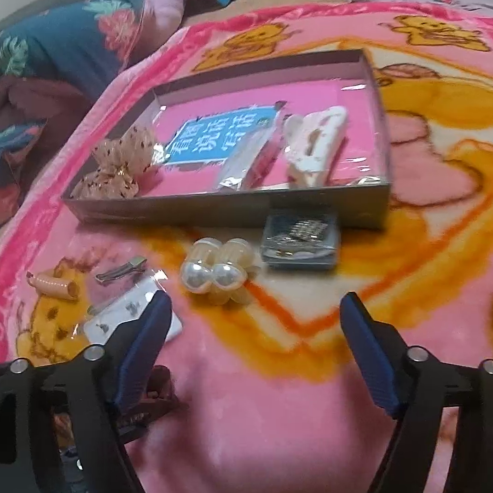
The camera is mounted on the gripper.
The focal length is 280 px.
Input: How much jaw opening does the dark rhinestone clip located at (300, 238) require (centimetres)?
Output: 1.7 centimetres.
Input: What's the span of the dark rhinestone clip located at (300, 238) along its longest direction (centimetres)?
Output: 3.6 centimetres.
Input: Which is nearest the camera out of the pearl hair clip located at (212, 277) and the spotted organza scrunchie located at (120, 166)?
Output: The pearl hair clip.
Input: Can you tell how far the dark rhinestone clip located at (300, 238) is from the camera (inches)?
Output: 6.3 inches.
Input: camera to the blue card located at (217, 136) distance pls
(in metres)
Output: 0.279 metres.
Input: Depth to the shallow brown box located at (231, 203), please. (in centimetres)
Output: 18.0 centimetres.
